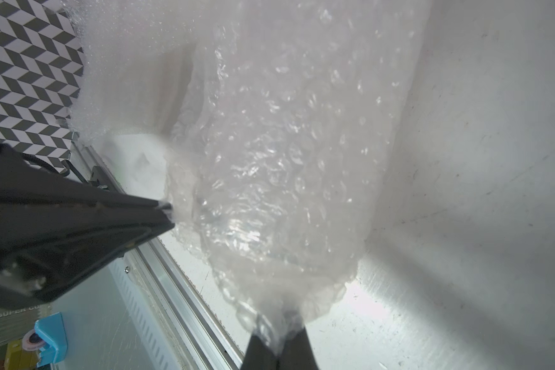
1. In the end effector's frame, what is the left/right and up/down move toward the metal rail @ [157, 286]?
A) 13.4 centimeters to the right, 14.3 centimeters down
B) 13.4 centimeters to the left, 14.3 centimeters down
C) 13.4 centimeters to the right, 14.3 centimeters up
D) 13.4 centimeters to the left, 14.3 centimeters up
B) 13.4 centimeters to the left, 14.3 centimeters down
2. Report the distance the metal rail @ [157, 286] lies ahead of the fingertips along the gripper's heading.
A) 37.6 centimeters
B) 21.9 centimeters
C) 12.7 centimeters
C) 12.7 centimeters
